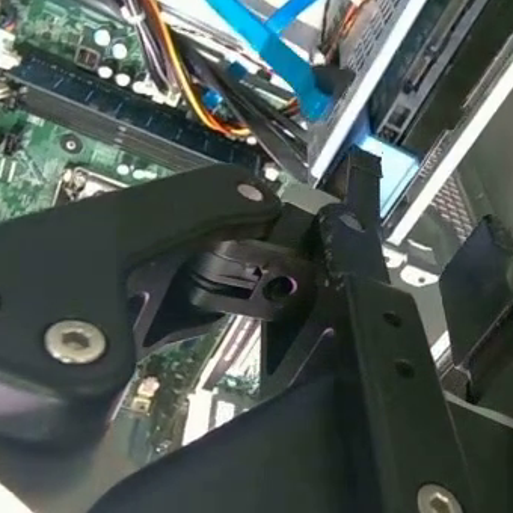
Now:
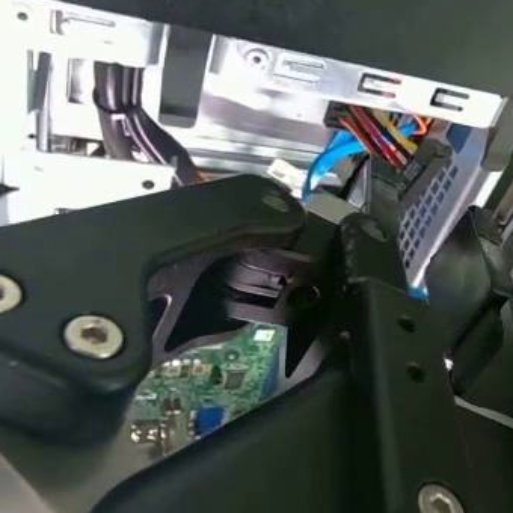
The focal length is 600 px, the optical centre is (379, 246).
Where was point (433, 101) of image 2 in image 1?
out of view
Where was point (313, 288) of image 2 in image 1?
moved
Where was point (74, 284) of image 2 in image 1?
on the gripper
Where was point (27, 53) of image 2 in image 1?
out of view
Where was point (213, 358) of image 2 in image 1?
hidden
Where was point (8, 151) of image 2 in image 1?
out of view
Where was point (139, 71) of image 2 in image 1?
out of view
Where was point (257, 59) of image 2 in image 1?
out of view
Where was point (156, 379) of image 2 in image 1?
hidden
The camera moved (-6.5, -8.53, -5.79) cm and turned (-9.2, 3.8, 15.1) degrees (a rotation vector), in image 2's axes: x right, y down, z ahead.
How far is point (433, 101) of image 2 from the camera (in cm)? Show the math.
In image 1: out of view, so can't triangulate
Depth by eye ≈ 16.6 cm
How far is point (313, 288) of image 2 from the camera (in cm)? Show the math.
In image 1: it moved, so can't triangulate
Depth by eye ≈ 12.1 cm
